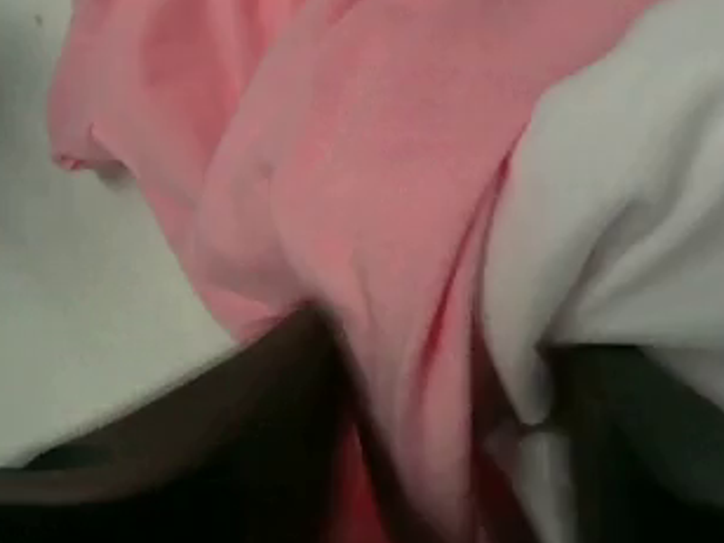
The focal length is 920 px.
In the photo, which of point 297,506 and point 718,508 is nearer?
point 718,508

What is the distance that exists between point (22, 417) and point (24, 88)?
0.14 m

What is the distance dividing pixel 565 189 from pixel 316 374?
0.132ft

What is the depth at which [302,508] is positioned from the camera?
10.8cm

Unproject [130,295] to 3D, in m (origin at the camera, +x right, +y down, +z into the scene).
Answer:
(-0.092, 0.009, 0.392)

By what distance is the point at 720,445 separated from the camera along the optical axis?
0.08 m

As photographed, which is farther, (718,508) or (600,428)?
(600,428)

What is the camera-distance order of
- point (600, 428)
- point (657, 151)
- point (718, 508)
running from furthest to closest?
point (657, 151)
point (600, 428)
point (718, 508)

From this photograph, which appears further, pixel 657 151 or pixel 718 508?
pixel 657 151

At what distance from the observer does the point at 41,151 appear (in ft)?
1.39

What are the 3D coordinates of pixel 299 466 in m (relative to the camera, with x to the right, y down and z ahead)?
(-0.007, 0.022, 0.107)

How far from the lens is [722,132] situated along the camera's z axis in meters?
0.12

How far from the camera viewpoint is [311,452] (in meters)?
0.11

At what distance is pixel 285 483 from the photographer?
99 mm

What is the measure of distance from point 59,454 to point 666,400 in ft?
0.18

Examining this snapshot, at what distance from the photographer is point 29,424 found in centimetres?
42.6

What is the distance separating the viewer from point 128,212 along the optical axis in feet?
1.29

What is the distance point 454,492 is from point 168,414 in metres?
0.05

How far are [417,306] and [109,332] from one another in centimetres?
29.7

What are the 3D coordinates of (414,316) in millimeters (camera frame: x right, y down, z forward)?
(7, 6, 122)

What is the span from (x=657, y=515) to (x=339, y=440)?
0.238ft

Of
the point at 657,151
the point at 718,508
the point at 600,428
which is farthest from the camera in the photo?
the point at 657,151

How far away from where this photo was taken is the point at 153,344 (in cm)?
38.4
